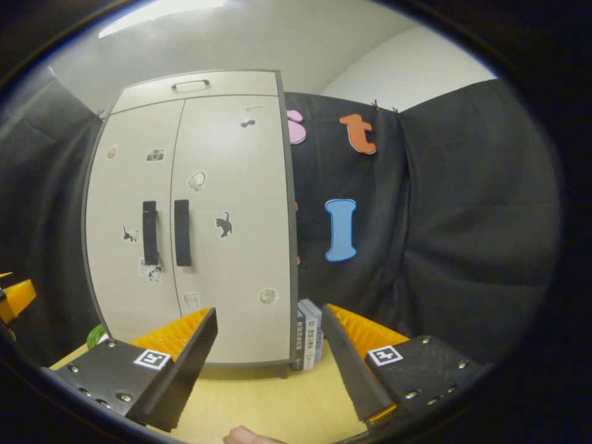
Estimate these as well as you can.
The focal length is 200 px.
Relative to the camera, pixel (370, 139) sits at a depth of 99.7 cm.
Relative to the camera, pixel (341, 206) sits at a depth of 93.9 cm.
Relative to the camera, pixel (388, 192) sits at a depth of 94.2 cm.
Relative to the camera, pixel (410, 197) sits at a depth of 87.4 cm.
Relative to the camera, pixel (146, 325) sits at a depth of 34.2 cm.
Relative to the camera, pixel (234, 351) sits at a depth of 39.2 cm.
